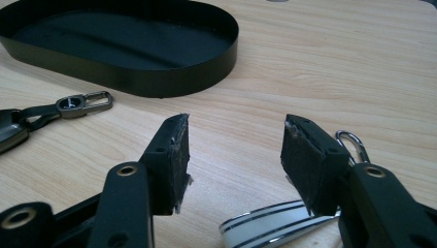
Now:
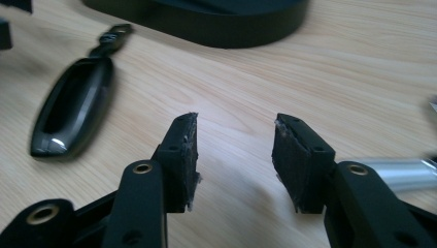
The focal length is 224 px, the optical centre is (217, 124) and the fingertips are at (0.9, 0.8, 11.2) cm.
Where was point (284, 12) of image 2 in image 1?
[220, 58]
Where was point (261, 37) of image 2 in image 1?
[195, 84]
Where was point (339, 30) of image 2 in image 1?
[263, 72]
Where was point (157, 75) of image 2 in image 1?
[90, 132]
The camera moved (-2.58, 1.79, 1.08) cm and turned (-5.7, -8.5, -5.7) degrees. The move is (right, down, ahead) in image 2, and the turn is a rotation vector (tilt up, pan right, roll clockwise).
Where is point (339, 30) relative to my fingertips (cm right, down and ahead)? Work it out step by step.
Match in image 1: (263, 72)
Lens distortion: small
Without the rotation = (263, 72) rotated by (5.7, 8.5, 5.7) degrees = (307, 52)
Shift in x = 307 - 339 = -32 px
Pixels from centre = 307 - 217 = 90 px
Depth = (focal length * move right - pixels from centre * move ahead) / shift = (224 * (-2.58) - 90 * 1.08) / (-32) = (-577.92 - 97.2) / (-32) = -675.12 / (-32) = 21.1 cm
Right of the camera = (x - centre x) * depth / focal length = (339 - 217) * 21.1 / 224 = 11.5 cm
Down from the camera = (y - centre y) * depth / focal length = (30 - 124) * 21.1 / 224 = -8.9 cm
Offset = (right, down, depth) - fingertips = (11.5, -8.9, 21.1) - (0.9, 0.8, 11.2) = (10.6, -9.7, 9.9) cm
Between the fingers? no
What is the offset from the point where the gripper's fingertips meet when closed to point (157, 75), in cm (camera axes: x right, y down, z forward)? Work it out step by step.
Match in image 1: (90, 132)
Lens distortion: small
Without the rotation = (90, 132) rotated by (5.7, 8.5, 5.7) degrees = (131, 100)
Shift in x = 131 - 157 = -26 px
Pixels from centre = 131 - 217 = -86 px
Depth = (focal length * move right - pixels from centre * move ahead) / shift = (224 * (-2.58) - (-86) * 1.08) / (-26) = (-577.92 - (-92.88)) / (-26) = -485.04 / (-26) = 18.7 cm
Right of the camera = (x - centre x) * depth / focal length = (157 - 217) * 18.7 / 224 = -5.0 cm
Down from the camera = (y - centre y) * depth / focal length = (75 - 124) * 18.7 / 224 = -4.1 cm
Offset = (right, down, depth) - fingertips = (-5.0, -4.1, 18.7) - (0.9, 0.8, 11.2) = (-5.9, -4.9, 7.5) cm
Between the fingers? no
